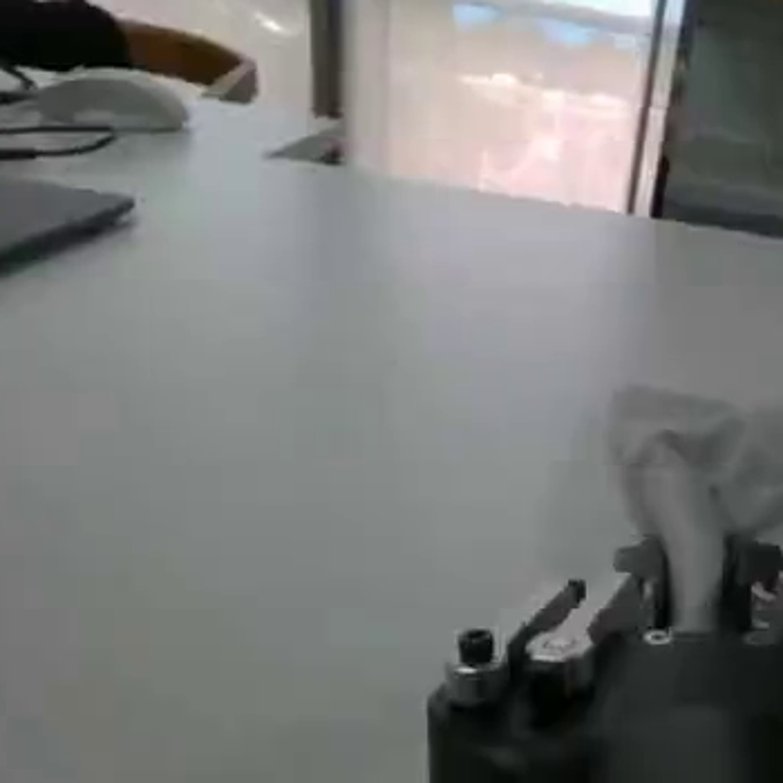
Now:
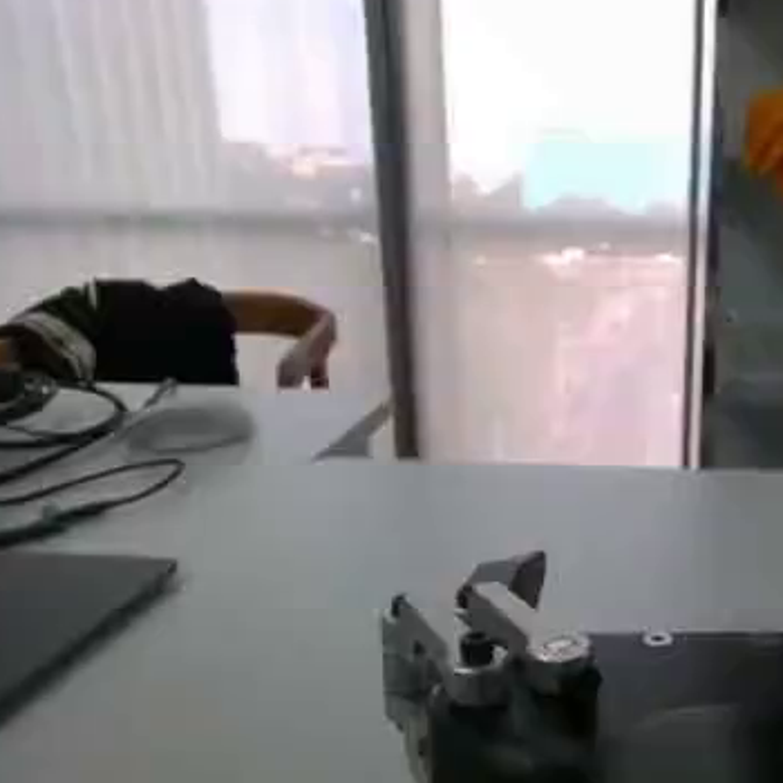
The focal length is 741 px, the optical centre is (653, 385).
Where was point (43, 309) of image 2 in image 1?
out of view
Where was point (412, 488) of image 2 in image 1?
[371, 198]
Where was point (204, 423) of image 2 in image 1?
[138, 101]
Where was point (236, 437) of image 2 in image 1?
[166, 127]
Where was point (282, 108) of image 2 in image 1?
out of view
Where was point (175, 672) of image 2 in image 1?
[145, 285]
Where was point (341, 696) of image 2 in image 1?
[324, 322]
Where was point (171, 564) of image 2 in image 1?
[123, 202]
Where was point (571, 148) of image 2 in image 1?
out of view
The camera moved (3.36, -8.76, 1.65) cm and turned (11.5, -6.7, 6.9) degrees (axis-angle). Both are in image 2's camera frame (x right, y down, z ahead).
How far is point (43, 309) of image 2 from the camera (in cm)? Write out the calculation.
In image 1: out of view, so can't triangulate
Estimated depth ≈ 141.2 cm
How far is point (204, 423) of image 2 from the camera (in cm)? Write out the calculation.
In image 1: (138, 101)
Lens distortion: small
With the camera's turn undone = (138, 101) rotated by (-11.5, 6.7, -6.9) degrees = (258, 325)
Shift in y = 325 - 423 = -98 px
Pixels from centre = 325 - 385 = -60 px
Depth = (focal length * move down - pixels from centre * move ahead) / shift = (741 * (-8.76) - (-60) * 1.65) / (-98) = (-6491.16 - (-99)) / (-98) = -6392.16 / (-98) = 65.2 cm
